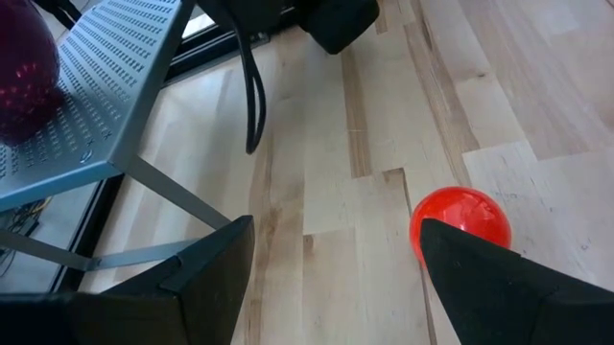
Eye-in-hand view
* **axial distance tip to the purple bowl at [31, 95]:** 13.3 centimetres.
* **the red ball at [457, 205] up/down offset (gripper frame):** Down: 2.0 centimetres.
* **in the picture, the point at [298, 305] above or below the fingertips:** Below.
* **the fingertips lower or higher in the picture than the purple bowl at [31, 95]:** Lower.
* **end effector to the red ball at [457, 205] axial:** 6.2 centimetres.
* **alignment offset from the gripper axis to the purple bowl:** Left: 21.4 centimetres; up: 3.4 centimetres.
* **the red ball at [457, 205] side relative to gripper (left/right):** Right.
